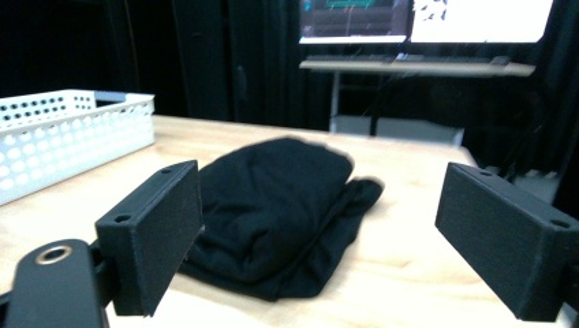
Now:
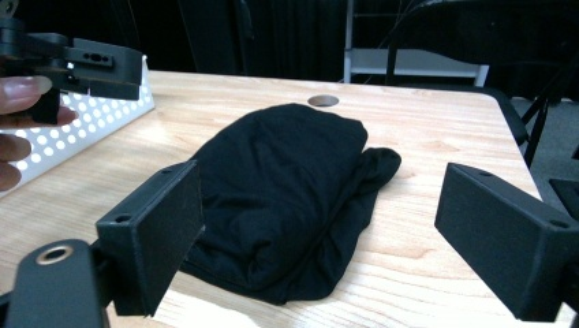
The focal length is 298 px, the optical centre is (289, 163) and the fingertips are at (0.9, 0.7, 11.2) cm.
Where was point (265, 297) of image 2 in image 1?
[258, 292]
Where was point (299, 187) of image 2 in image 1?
[293, 199]
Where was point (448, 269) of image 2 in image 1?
[429, 277]
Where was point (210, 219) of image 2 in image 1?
[210, 220]
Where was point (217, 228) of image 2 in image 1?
[216, 228]
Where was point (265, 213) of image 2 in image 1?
[262, 214]
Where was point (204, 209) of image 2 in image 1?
[203, 212]
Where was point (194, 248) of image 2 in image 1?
[193, 247]
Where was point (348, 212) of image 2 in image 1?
[336, 226]
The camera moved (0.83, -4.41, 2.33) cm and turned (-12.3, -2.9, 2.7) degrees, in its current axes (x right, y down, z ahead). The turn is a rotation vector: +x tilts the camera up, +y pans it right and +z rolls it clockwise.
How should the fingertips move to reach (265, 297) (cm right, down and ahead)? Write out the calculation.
In image 1: (258, 292)
Lens distortion: small
With the camera's turn undone = (258, 292) rotated by (12.3, 2.9, -2.7) degrees = (279, 222)
Parallax in y = 222 − 297 = -75 px
Pixels from centre = 222 − 163 = 59 px
Depth = (focal length × move down − pixels from centre × move ahead) ÷ parallax = (298 × (-4.41) − 59 × 2.33) ÷ (-75) = (-1314.18 − 137.47) ÷ (-75) = -1451.65 ÷ (-75) = 19.4 cm
Right of the camera = (x − centre x) × depth ÷ focal length = (265 − 289) × 19.4 ÷ 298 = -1.6 cm
Down from the camera = (y − centre y) × depth ÷ focal length = (297 − 163) × 19.4 ÷ 298 = 8.7 cm
Offset = (right, down, depth) − fingertips = (-1.6, 8.7, 19.4) − (0.9, 0.7, 11.2) = (-2.5, 8.0, 8.2) cm
Between the fingers? no
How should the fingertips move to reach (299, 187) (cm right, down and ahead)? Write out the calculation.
In image 1: (293, 199)
Lens distortion: small
With the camera's turn undone = (293, 199) rotated by (12.3, 2.9, -2.7) degrees = (308, 134)
Parallax in y = 134 − 187 = -53 px
Pixels from centre = 134 − 163 = -29 px
Depth = (focal length × move down − pixels from centre × move ahead) ÷ parallax = (298 × (-4.41) − (-29) × 2.33) ÷ (-53) = (-1314.18 − (-67.57)) ÷ (-53) = -1246.61 ÷ (-53) = 23.5 cm
Right of the camera = (x − centre x) × depth ÷ focal length = (299 − 289) × 23.5 ÷ 298 = 0.8 cm
Down from the camera = (y − centre y) × depth ÷ focal length = (187 − 163) × 23.5 ÷ 298 = 1.9 cm
Offset = (right, down, depth) − fingertips = (0.8, 1.9, 23.5) − (0.9, 0.7, 11.2) = (-0.1, 1.2, 12.3) cm
Between the fingers? no
